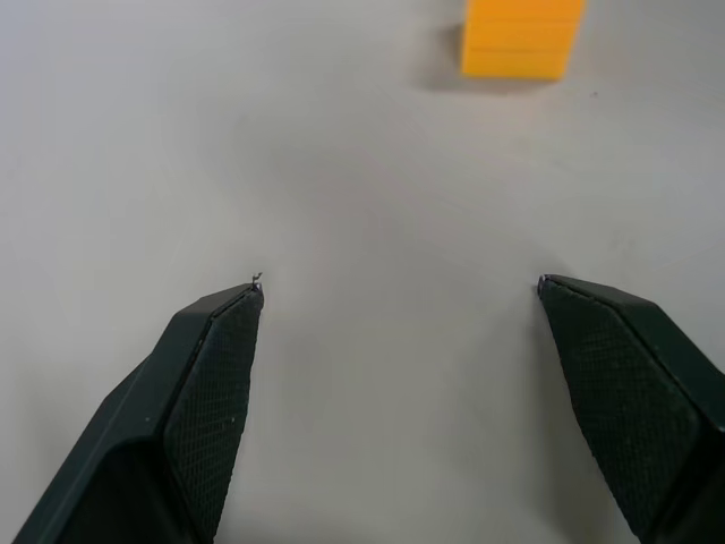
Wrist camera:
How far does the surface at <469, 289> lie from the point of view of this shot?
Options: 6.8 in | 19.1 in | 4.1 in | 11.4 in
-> 4.1 in
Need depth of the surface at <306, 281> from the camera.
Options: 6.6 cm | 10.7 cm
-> 10.7 cm
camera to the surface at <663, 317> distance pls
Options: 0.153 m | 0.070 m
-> 0.070 m
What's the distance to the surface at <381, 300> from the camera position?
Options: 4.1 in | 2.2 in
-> 4.1 in
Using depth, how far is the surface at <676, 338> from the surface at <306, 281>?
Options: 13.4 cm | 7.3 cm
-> 7.3 cm
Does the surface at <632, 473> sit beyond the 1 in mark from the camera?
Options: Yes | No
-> Yes
